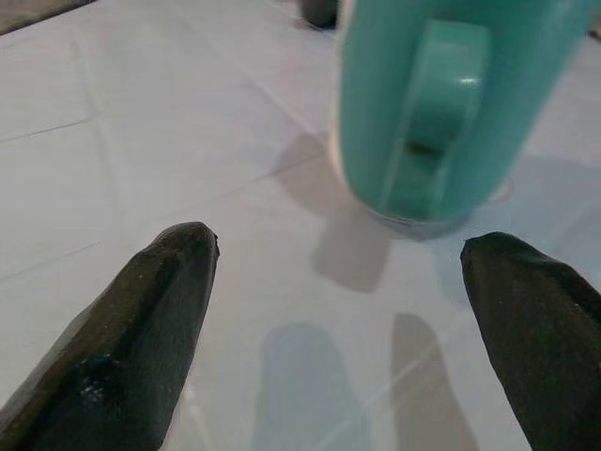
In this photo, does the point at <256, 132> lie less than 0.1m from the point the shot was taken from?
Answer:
no
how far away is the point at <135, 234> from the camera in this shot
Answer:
0.153m
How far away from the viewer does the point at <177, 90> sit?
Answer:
0.250m
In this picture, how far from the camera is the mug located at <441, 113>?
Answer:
0.095m
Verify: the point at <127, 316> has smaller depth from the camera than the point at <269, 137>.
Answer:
yes
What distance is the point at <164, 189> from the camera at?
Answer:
0.175m
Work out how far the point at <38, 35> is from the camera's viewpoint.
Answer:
0.313m
